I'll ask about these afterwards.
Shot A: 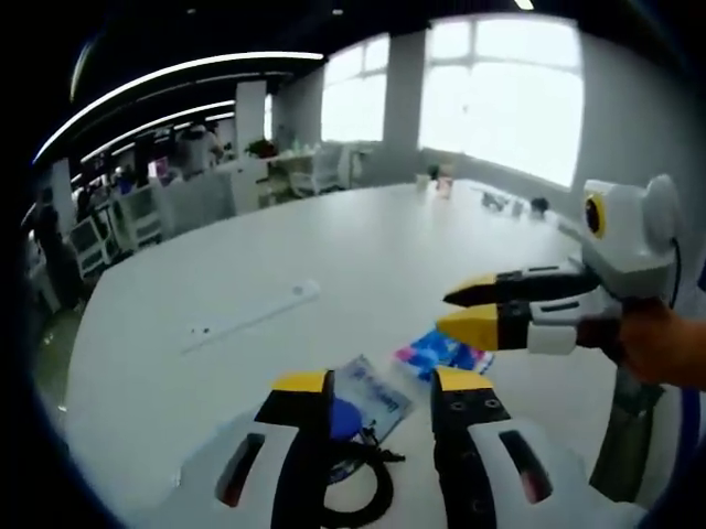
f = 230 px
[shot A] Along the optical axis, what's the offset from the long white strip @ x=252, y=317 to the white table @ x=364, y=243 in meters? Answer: 0.256 m.
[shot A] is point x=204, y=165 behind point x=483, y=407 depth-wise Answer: Yes.
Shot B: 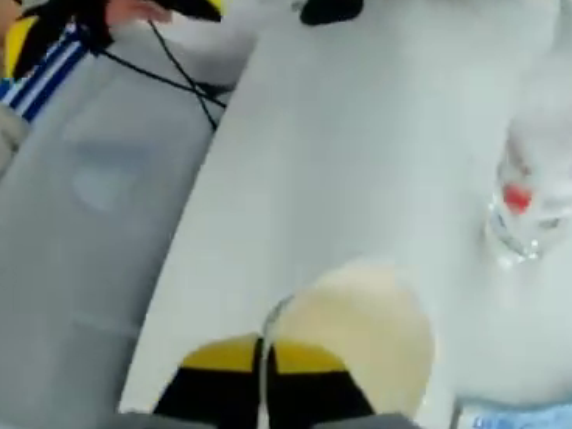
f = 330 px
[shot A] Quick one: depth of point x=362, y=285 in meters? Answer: 0.471 m.
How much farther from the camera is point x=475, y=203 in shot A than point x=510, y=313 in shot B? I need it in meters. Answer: 0.912 m.
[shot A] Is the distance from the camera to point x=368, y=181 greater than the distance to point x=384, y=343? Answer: Yes.
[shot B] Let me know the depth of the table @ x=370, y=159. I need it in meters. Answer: 0.276 m.
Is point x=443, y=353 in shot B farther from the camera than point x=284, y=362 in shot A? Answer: No.
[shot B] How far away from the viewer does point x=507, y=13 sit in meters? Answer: 0.307 m.
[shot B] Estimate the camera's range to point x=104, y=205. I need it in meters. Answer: 0.293 m.
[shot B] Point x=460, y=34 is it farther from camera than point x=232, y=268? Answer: Yes.
